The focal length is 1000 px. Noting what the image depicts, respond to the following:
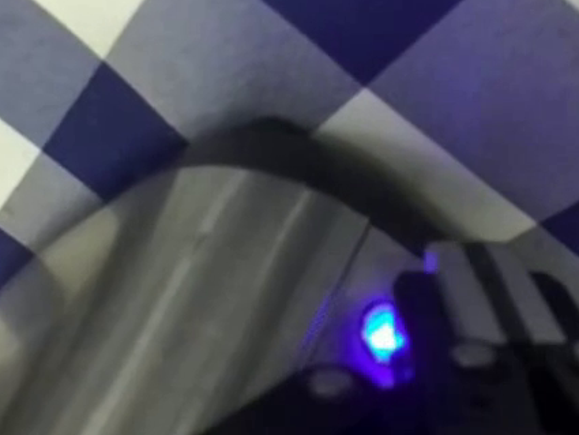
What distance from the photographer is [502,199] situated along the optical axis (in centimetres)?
21.0

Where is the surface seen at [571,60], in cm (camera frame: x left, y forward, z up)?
(-5.2, 18.2, 2.9)

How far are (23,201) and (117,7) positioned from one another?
3.20 inches

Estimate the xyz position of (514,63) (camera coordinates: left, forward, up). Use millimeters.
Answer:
(-42, 187, 29)

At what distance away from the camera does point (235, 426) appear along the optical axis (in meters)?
0.112

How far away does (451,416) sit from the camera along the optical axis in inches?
4.45

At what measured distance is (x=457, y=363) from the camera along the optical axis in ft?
0.420

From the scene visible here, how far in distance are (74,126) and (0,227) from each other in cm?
5.8

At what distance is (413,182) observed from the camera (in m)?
0.215

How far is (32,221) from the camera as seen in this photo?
280mm

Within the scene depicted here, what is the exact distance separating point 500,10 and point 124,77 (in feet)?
0.290

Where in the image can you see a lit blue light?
[382,333]

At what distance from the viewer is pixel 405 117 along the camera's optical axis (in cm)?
20.4

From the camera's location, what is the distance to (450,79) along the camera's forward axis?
0.194 metres
